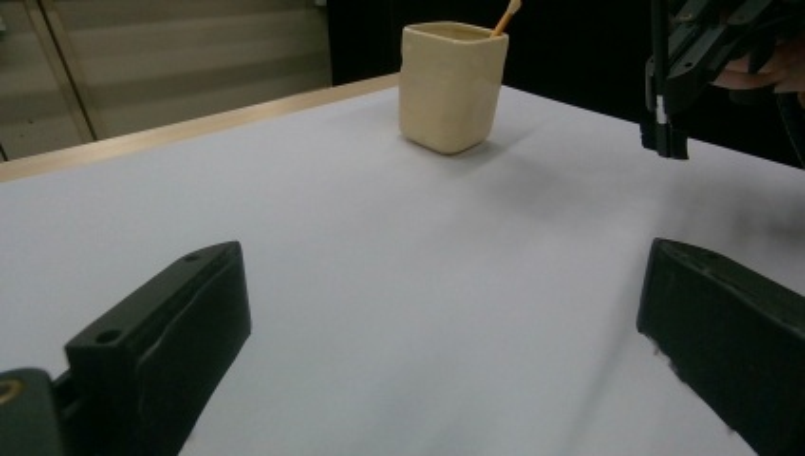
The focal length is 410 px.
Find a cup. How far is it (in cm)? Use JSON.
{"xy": [454, 54], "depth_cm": 35.6}
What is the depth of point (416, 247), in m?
0.293
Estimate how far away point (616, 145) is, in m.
0.472
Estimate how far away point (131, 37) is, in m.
1.236
